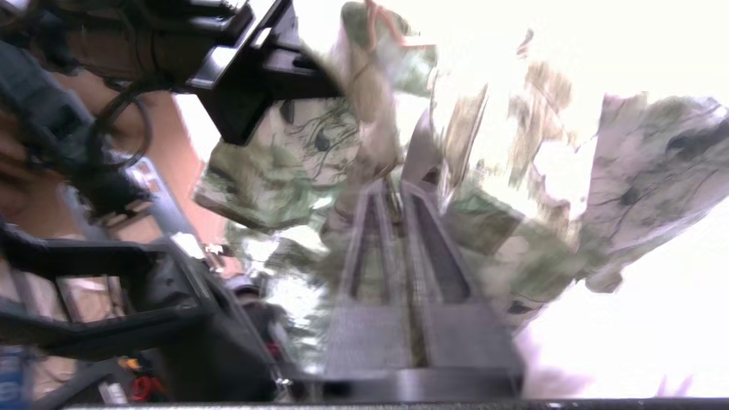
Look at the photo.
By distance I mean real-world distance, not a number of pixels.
The distance of pixel (564, 374) from pixel (697, 336) is about 0.18 metres.
The camera sees pixel (593, 380) at a depth of 0.45 metres.
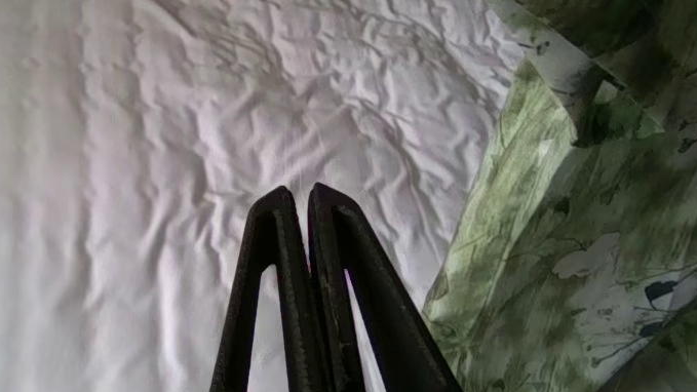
The distance of pixel (234, 127) from pixel (670, 383) is about 0.52 metres.
The camera sees pixel (48, 344) at a depth of 0.54 metres.
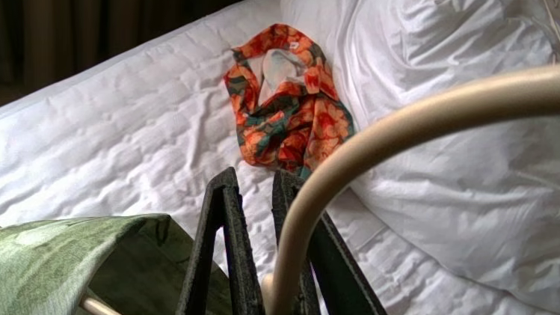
The distance of pixel (40, 101) from pixel (519, 255) is about 0.98 metres.
The camera sees pixel (519, 255) at a depth of 0.92 metres.
